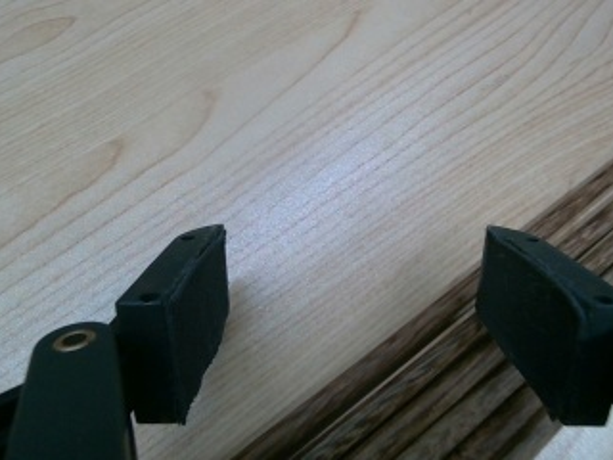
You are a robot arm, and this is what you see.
Question: Distance of point <140, 177> from the lens in cm? No need to be exact.
Answer: 12

Question: Say whether the sticks at <405, 384> is located less than 5.4 cm from the camera that shot this.
Answer: no

Question: How far does point <152, 211> sit from point <569, 200> in cm? No need to be exact.
Answer: 12

Question: How far is point <27, 250> from me, looking through this camera in cm? No need to be exact.
Answer: 11

Question: From the camera, how far is point <152, 211> in cm? No need to be exact.
Answer: 12

Question: Can you tell if point <451, 365> is closer to the camera than point <43, 75>?
Answer: yes

